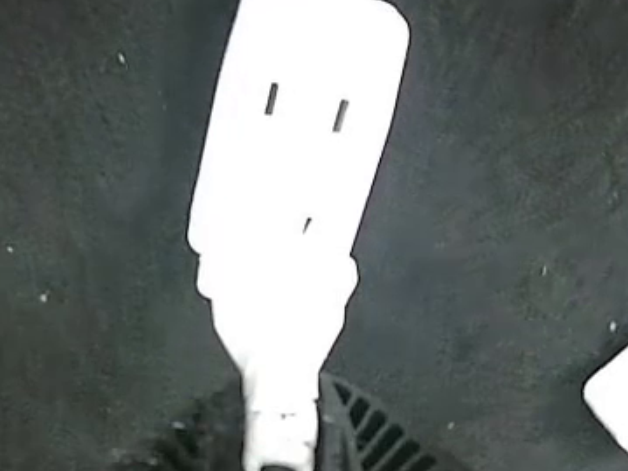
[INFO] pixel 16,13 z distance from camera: 5.7 inches
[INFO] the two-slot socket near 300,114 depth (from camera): 5.5 inches
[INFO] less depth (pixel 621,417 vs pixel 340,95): Pixel 340,95
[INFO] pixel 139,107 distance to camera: 6.0 inches
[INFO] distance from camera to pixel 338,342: 6.9 inches
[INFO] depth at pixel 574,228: 6.6 inches
